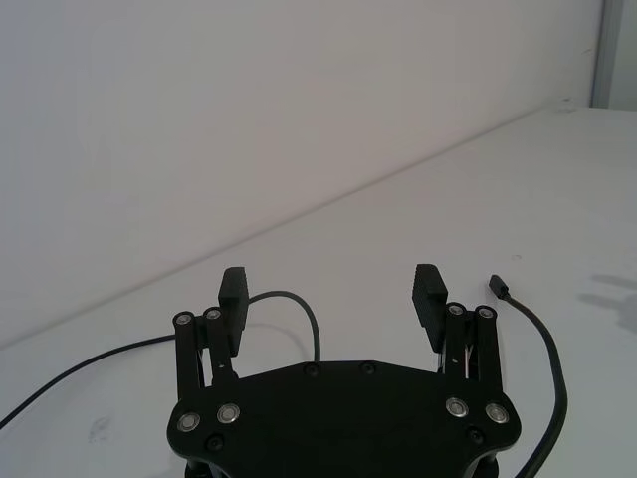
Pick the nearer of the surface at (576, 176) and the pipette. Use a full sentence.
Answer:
I'd need a view that shows the pipette, and this one doesn't.
